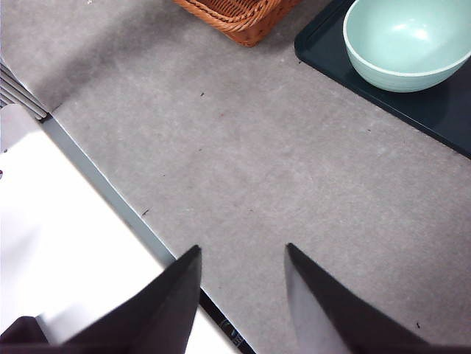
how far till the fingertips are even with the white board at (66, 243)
Looks like 20.4 centimetres.

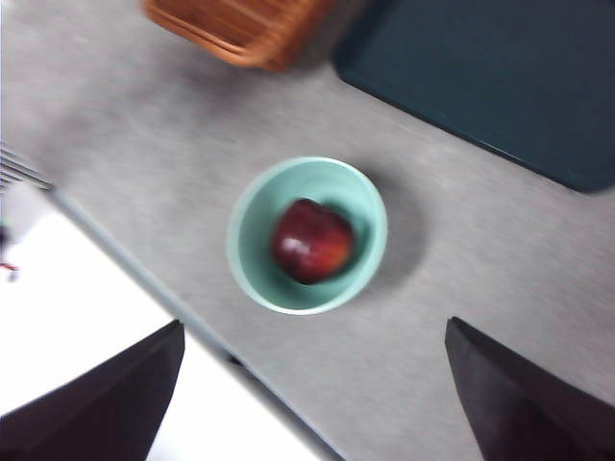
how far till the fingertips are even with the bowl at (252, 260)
Looks like 19.7 centimetres.

